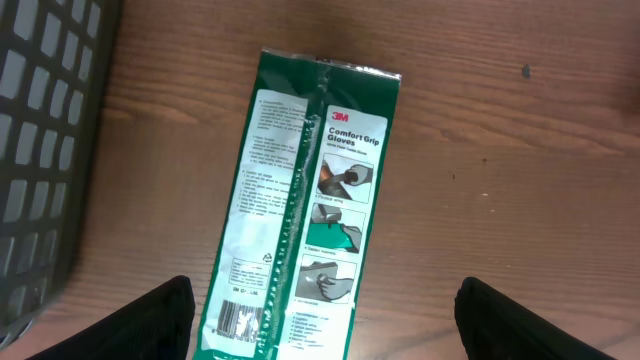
<question>What lateral offset separates the packet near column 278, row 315 from the gripper's fingertips in inches?</question>
<answer>left 1.6 in</answer>
<question>I'm aiming for the grey basket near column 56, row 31: left or right from here?</question>
<answer>left</answer>
<question>What is the remaining forward travel for the fingers to reach the packet in inches?</question>
<answer>around 5.7 in</answer>
<question>Hand frame: the grey basket's up/down offset from the tool axis in inches?</question>
<answer>up 2.6 in</answer>
